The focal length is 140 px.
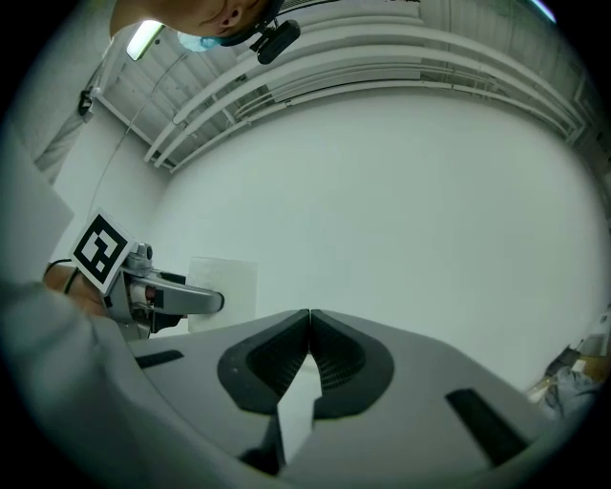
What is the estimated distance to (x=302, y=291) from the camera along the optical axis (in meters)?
0.453

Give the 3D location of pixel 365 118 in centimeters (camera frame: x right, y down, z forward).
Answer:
(33.7, -70.6, 64.9)

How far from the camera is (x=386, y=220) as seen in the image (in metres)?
0.436

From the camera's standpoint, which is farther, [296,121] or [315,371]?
[296,121]

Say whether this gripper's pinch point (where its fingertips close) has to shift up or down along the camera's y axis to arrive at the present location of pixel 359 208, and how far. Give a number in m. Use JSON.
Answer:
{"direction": "up", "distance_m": 0.168}

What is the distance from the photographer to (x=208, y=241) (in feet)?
2.353

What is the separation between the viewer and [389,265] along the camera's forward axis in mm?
389

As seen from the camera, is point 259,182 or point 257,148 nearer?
point 259,182

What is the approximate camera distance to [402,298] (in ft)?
1.141

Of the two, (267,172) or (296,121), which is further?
(296,121)

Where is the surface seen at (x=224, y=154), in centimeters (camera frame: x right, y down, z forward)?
(-73.2, -78.1, 107.5)

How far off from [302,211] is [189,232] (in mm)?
845

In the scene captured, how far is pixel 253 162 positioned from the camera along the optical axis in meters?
0.825

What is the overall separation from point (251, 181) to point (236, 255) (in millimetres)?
427

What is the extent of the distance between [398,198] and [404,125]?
0.504 meters

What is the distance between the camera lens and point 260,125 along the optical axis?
103.8cm

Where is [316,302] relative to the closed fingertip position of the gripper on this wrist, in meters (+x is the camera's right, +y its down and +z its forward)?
(0.037, 0.136, 0.321)

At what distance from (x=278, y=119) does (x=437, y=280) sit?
55.77 inches

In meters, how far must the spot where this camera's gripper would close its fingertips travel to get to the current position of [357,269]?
0.352

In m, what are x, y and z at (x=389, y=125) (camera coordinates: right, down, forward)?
(0.438, -0.610, 0.574)

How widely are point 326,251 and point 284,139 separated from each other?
78.6 centimetres

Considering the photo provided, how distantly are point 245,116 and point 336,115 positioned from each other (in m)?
0.925

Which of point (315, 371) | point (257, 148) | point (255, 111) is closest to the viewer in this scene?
point (315, 371)

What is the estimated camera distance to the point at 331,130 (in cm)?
69.2

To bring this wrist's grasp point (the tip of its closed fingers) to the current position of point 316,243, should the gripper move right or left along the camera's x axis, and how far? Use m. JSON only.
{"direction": "right", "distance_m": 0.041}

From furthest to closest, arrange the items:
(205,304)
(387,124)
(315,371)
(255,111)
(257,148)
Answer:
1. (255,111)
2. (257,148)
3. (387,124)
4. (315,371)
5. (205,304)

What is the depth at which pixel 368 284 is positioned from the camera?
395mm
